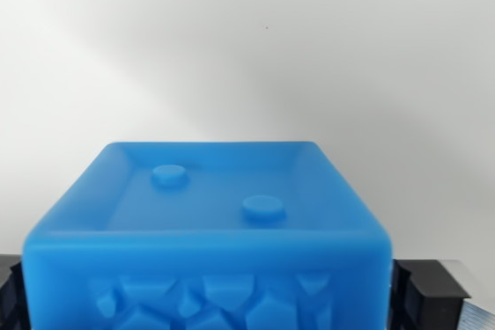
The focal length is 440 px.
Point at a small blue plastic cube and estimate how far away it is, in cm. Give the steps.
Location: (181, 249)
Opposite edges: (24, 252), (390, 252)
Size in pixels = 390 − 24 = 366 px
Actual size ≈ 5.5 cm
Distance = focal length × actual size / size in pixels = 440 × 5.5 / 366 = 6.6 cm
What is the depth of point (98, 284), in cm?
6.8
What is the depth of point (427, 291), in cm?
9.2
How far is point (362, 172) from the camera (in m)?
0.11
